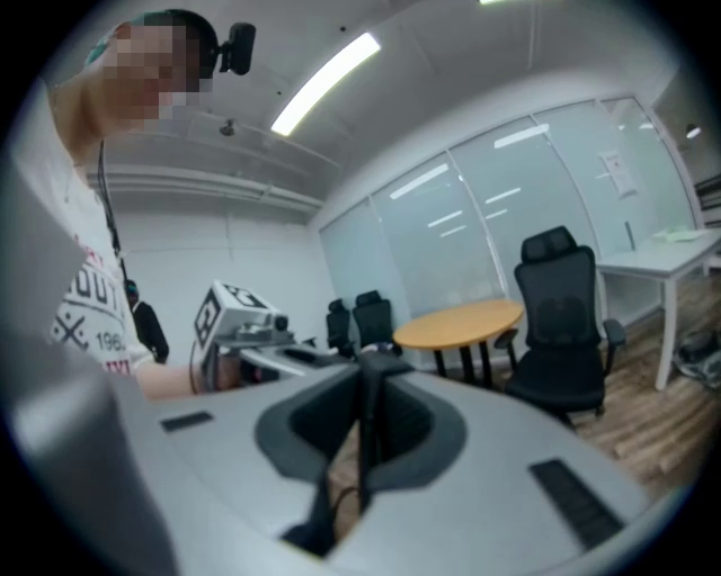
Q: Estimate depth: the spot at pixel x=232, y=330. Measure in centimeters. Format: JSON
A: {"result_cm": 13.9}
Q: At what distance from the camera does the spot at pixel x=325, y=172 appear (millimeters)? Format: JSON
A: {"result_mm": 2512}
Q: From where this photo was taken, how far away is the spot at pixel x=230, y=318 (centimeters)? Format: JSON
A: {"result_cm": 13.6}
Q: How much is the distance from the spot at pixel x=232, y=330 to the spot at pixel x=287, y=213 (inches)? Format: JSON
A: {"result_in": 117.6}
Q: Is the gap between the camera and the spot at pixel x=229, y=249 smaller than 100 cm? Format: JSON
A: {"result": false}
